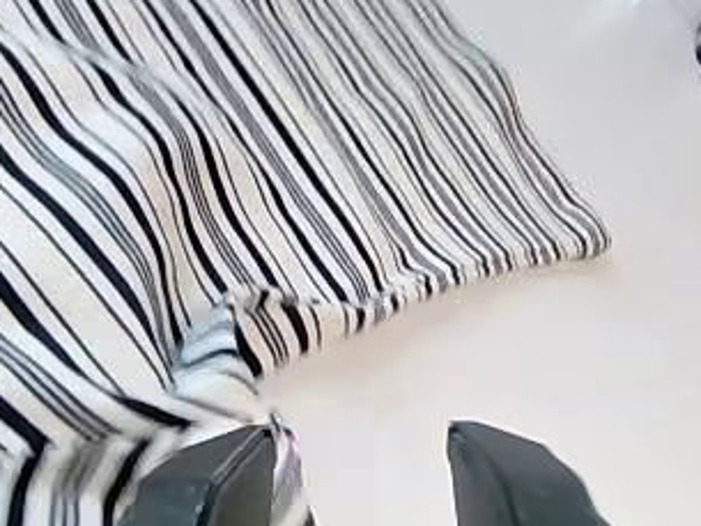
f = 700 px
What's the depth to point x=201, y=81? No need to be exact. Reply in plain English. Its depth is about 24 cm.
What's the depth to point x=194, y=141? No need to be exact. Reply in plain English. Its depth is about 22 cm.
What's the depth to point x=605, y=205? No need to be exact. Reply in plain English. Its depth is about 35 cm.
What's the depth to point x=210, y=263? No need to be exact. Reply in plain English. Its depth is about 19 cm.
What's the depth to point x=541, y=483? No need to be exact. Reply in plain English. Its depth is about 7 cm.
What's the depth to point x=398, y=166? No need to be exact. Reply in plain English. Its depth is about 28 cm.
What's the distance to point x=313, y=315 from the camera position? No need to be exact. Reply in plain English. I'd estimate 20 cm.
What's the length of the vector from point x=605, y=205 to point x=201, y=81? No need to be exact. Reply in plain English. I'd say 20 cm.
